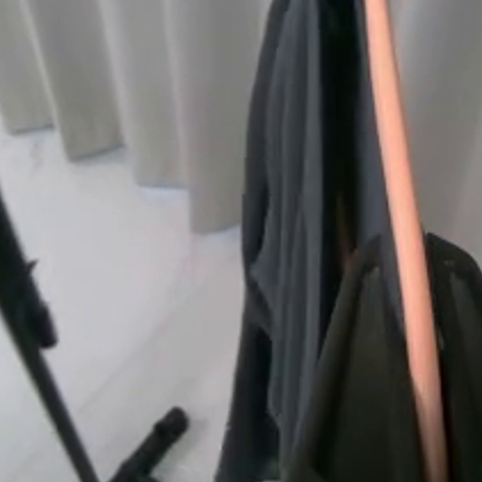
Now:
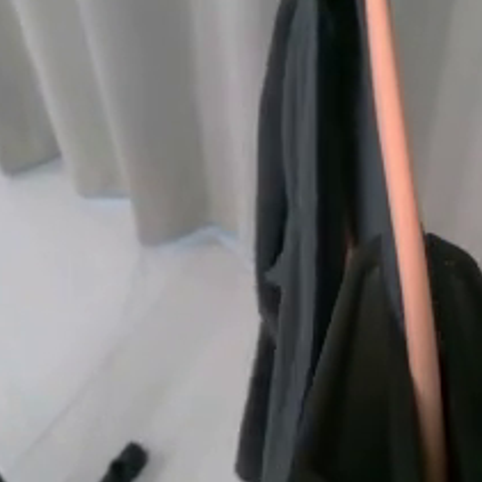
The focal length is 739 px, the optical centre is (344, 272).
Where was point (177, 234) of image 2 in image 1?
[225, 224]
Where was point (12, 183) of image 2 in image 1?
[76, 170]
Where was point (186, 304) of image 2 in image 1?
[230, 289]
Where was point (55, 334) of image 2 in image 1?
[109, 307]
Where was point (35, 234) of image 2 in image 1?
[94, 216]
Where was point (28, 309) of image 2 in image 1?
[85, 283]
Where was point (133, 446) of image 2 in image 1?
[176, 411]
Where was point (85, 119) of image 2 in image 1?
[151, 112]
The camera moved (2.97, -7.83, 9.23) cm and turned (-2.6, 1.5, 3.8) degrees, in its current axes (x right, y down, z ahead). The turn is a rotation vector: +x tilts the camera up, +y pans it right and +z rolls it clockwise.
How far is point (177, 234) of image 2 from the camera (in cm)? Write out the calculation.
In image 1: (225, 224)
Lens distortion: small
With the camera's turn undone = (225, 224) rotated by (2.6, -1.5, -3.8) degrees = (201, 199)
Parallax in y = 199 − 234 = -35 px
Pixels from centre = 199 − 272 = -73 px
Depth = (focal length × move down − pixels from centre × move ahead) ÷ parallax = (739 × (-7.83) − (-73) × 9.23) ÷ (-35) = (-5786.37 − (-673.79)) ÷ (-35) = -5112.58 ÷ (-35) = 146.1 cm
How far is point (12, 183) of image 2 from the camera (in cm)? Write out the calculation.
In image 1: (76, 170)
Lens distortion: small
With the camera's turn undone = (76, 170) rotated by (2.6, -1.5, -3.8) degrees = (45, 153)
Parallax in x = 45 − 12 = 33 px
Pixels from centre = 45 − 344 = -299 px
Depth = (focal length × move right − pixels from centre × move ahead) ÷ parallax = (739 × 2.97 − (-299) × 9.23) ÷ 33 = (2194.83 − (-2759.77)) ÷ 33 = 4954.6 ÷ 33 = 150.1 cm
